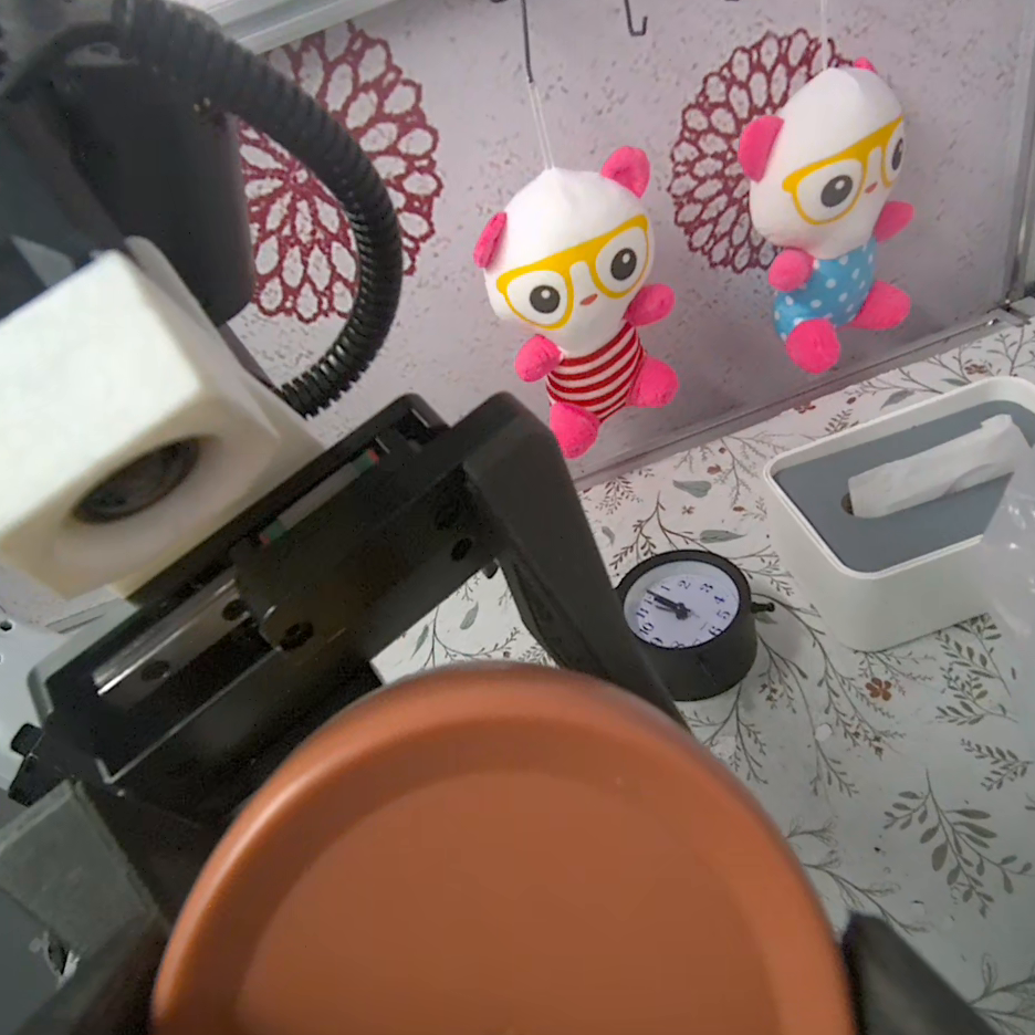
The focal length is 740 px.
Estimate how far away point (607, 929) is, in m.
0.084
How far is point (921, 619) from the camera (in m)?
0.431
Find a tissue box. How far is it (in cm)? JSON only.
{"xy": [886, 576], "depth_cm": 41.2}
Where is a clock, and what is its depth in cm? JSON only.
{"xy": [687, 604], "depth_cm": 46.6}
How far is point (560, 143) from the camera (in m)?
0.575
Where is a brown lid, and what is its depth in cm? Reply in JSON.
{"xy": [503, 991], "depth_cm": 8.3}
